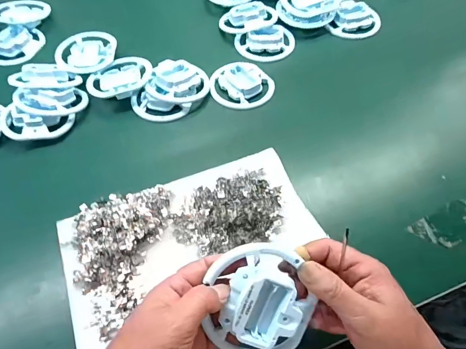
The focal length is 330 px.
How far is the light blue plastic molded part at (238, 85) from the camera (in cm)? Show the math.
Opposite edges: (209, 86), (275, 86)
Actual size ≈ 10.4 cm
Size in the image = 275 - 209 = 66 px
Depth = focal length · actual size / size in the image = 330 · 10.4 / 66 = 52.0 cm
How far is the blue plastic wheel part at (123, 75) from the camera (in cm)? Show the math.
Opposite edges: (90, 95), (148, 60)
Actual size ≈ 10.8 cm
Size in the image = √((148 - 90)² + (95 - 60)²) = 68 px
Depth = focal length · actual size / size in the image = 330 · 10.8 / 68 = 52.4 cm
